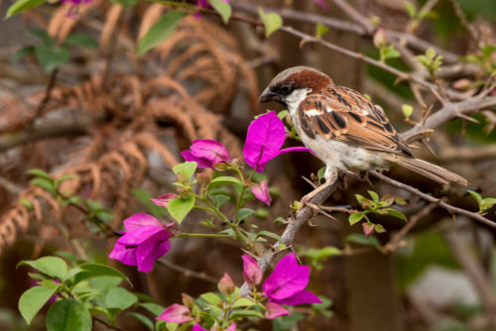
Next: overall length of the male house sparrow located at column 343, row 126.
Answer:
15.9 centimetres
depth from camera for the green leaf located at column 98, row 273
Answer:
59.3 centimetres
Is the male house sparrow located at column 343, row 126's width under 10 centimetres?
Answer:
yep
